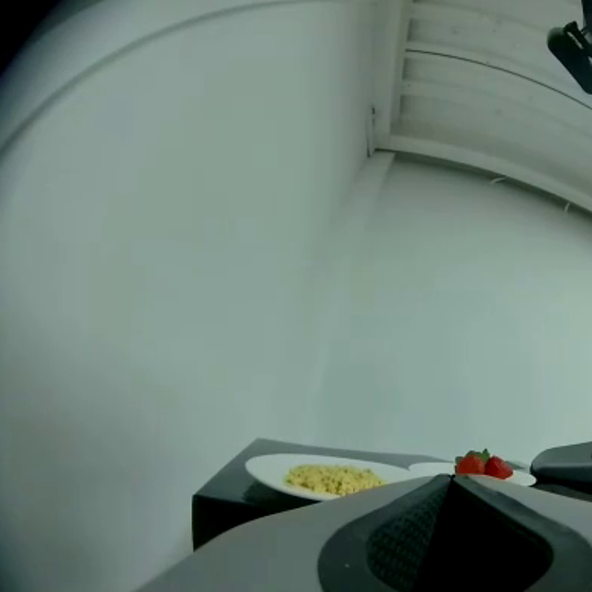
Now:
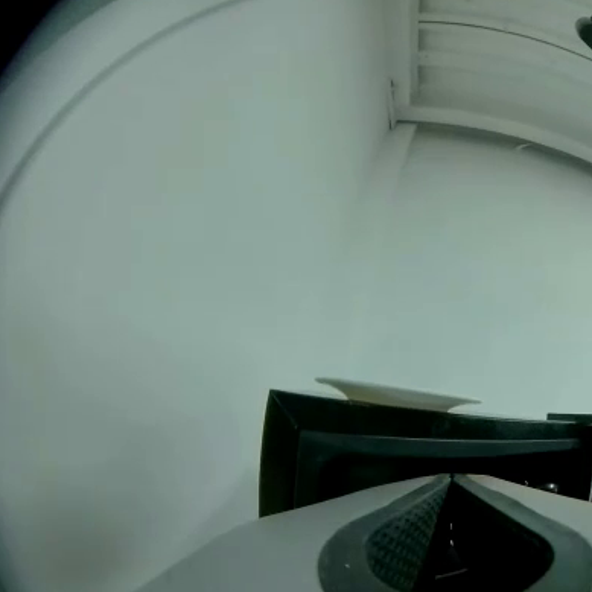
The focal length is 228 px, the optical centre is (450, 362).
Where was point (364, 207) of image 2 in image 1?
[336, 235]
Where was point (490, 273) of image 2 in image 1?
[460, 306]
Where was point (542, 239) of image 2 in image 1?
[513, 273]
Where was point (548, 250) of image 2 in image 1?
[518, 283]
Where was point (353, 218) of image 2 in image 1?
[324, 246]
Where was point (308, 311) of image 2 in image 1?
[270, 343]
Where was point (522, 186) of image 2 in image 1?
[495, 219]
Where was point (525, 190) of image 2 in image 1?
[498, 224]
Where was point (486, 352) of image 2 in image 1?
[455, 387]
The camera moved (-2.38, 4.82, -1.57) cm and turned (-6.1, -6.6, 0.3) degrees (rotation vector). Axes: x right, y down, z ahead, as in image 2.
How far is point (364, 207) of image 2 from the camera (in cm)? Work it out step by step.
Match in image 1: (336, 235)
Lens distortion: too large to triangulate
Depth by eye ≈ 94.1 cm
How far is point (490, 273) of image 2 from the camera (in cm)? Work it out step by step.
Match in image 1: (460, 306)
Lens distortion: small
With the camera's turn undone = (460, 306) rotated by (6.1, 6.6, -0.3) degrees = (487, 278)
Disparity in y = 278 − 273 = 5 px, too small to triangulate
Depth by eye ≈ 102.9 cm
